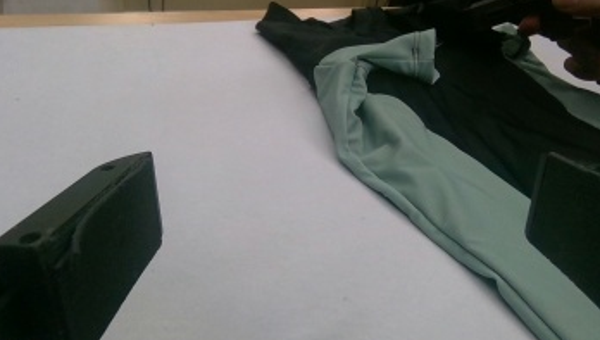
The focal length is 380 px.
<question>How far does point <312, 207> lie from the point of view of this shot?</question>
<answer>about 20.5 cm</answer>
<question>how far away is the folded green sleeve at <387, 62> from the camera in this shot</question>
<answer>about 27.1 cm</answer>
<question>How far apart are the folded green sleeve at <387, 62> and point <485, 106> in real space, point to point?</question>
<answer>about 10.2 cm</answer>
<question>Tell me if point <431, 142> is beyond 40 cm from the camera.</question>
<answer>no</answer>
